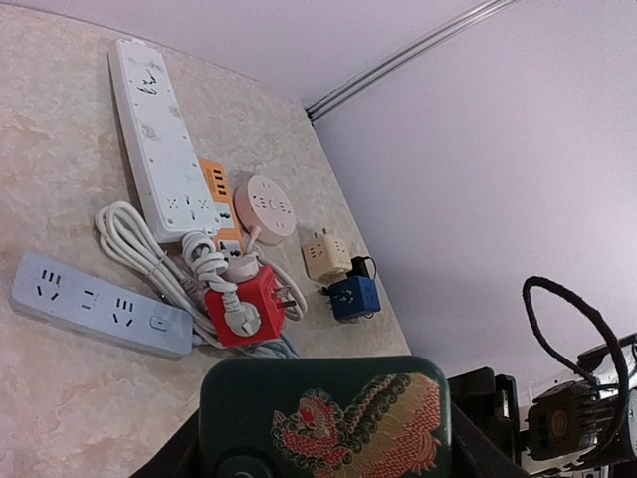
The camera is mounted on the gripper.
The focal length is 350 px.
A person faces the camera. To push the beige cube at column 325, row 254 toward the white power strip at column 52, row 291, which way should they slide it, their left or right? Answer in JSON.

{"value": "right"}

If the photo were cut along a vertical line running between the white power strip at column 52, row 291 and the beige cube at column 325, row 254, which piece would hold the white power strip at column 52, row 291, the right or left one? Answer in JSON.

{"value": "left"}

